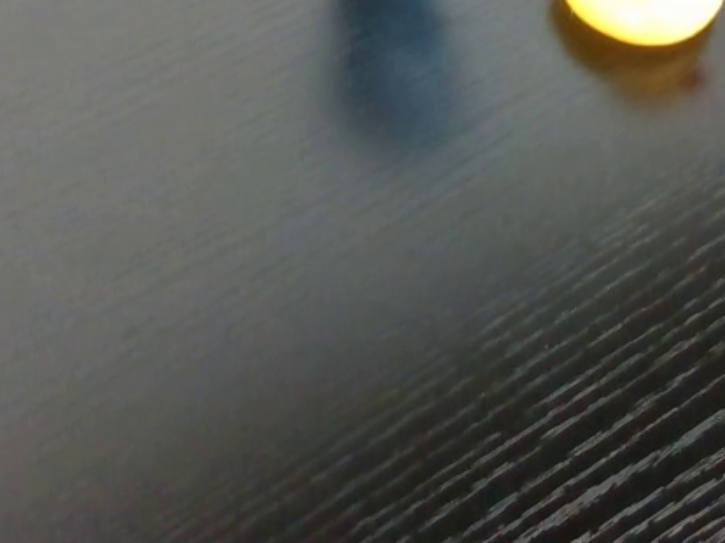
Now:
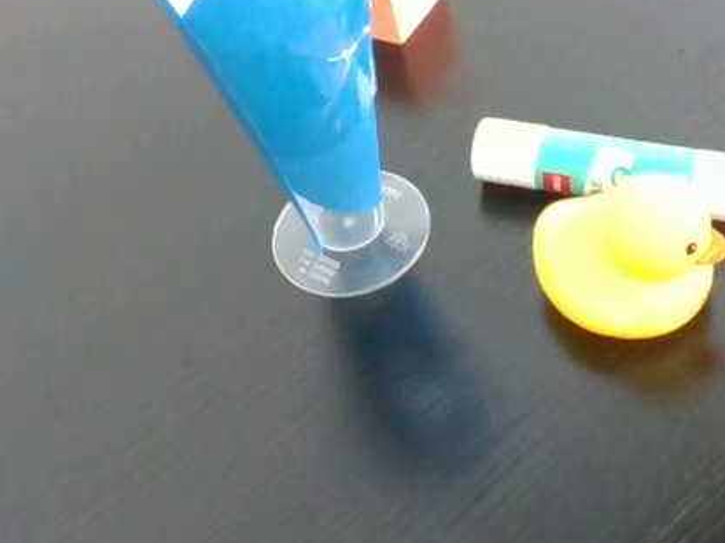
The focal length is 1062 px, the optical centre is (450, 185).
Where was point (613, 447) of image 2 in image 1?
[596, 138]
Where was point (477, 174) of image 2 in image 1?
out of view
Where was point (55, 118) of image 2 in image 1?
out of view
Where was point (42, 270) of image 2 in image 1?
out of view
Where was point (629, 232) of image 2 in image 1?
out of view
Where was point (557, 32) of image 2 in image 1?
out of view
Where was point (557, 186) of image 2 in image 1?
out of view
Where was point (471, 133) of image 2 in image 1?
out of view
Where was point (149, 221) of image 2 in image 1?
out of view
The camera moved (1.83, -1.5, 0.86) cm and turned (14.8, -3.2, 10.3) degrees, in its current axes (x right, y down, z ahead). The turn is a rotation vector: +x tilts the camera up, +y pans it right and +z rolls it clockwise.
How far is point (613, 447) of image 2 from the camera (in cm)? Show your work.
In image 1: (596, 138)
Lens distortion: small
Corrected for the turn = (596, 138) rotated by (-14.8, 3.2, -10.3) degrees = (674, 383)
Shift in y = 383 - 447 = -64 px
Pixels from centre = 383 - 185 = 198 px
Depth = (focal length * move down - pixels from centre * move ahead) / shift = (1062 * (-1.5) - 198 * 0.86) / (-64) = (-1593 - 170.28) / (-64) = -1763.28 / (-64) = 27.6 cm
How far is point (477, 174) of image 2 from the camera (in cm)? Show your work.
In image 1: out of view, so can't triangulate
Depth ~ 34.7 cm
